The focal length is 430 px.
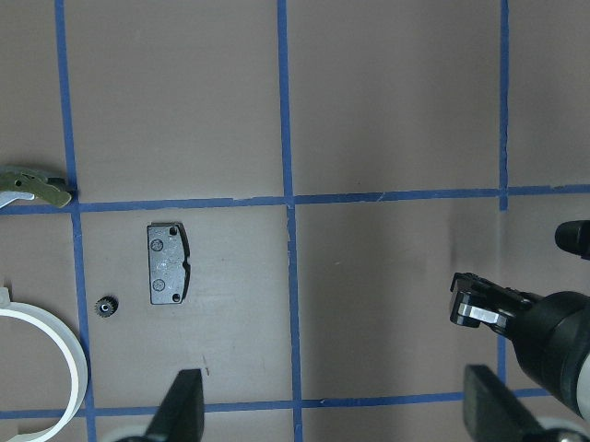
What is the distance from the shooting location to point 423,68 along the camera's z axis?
47.0cm

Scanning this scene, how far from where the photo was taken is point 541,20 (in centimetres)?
46.8

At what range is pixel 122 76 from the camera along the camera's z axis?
0.46 metres

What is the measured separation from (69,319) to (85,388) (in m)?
0.08

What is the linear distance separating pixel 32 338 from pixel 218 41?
395 millimetres

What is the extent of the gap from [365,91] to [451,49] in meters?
0.10

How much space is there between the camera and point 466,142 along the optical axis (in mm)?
478

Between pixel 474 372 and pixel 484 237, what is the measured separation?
1.259 ft

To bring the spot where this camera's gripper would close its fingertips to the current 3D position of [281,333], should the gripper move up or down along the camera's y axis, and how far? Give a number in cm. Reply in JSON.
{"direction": "down", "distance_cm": 7.3}

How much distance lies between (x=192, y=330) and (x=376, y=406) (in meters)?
0.23

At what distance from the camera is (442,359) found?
1.635ft

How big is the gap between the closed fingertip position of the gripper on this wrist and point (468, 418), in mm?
49

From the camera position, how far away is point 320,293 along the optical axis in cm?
48.9

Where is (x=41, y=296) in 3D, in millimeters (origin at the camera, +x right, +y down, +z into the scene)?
(-292, 86, 483)

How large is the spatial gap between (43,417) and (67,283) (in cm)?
16.3

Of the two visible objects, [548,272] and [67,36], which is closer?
[67,36]

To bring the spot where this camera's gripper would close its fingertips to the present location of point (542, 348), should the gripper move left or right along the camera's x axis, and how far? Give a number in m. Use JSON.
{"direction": "right", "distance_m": 0.159}

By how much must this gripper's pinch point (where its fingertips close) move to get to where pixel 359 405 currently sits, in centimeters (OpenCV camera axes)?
(5.9, 15.9, 34.0)

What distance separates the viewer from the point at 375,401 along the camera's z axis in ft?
1.64

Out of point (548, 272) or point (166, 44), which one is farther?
point (548, 272)

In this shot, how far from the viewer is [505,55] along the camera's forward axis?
47.1 cm

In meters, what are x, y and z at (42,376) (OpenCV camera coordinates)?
(-0.295, 0.180, 0.490)

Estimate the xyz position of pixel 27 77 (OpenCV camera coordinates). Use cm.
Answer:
(-29.6, -15.5, 46.2)

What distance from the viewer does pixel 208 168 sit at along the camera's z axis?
0.47 metres
